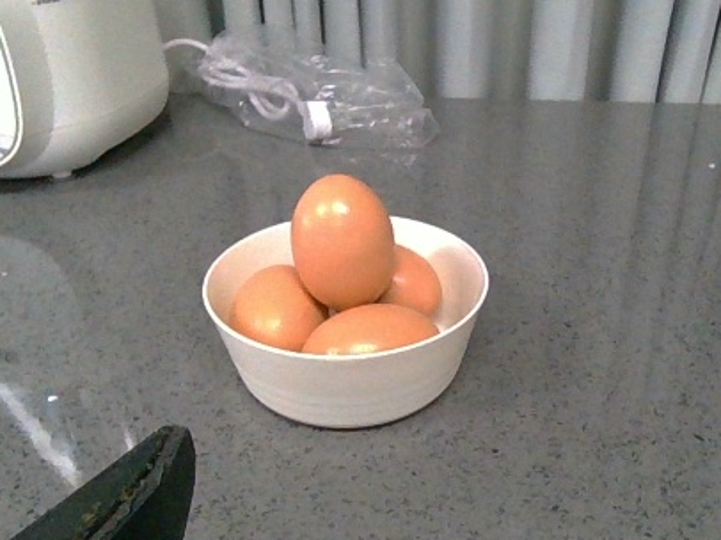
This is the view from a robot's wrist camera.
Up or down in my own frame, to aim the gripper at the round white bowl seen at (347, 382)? down
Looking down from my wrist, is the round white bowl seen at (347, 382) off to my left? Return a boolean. True
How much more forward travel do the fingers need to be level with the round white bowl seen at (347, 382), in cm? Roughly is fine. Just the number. 13
